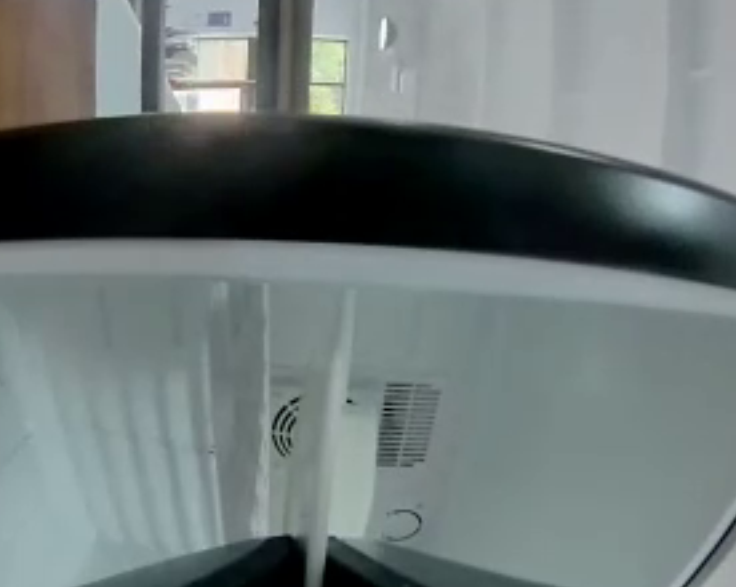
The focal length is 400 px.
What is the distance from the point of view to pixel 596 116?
3756 millimetres

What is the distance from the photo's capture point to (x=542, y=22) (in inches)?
168.14

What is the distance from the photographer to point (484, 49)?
5057 millimetres

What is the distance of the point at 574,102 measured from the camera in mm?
4001

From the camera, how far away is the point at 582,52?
3.826 metres
